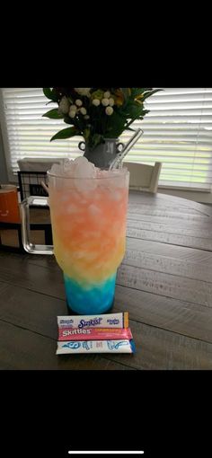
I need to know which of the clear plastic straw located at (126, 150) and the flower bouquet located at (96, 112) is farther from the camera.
flower bouquet
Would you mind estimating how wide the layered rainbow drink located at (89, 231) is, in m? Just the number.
0.110
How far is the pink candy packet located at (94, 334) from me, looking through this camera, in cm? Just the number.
44.6
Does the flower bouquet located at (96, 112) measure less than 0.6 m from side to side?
Yep.
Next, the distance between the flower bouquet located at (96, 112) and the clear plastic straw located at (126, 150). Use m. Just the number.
0.351
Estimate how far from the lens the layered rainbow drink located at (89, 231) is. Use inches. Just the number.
17.2
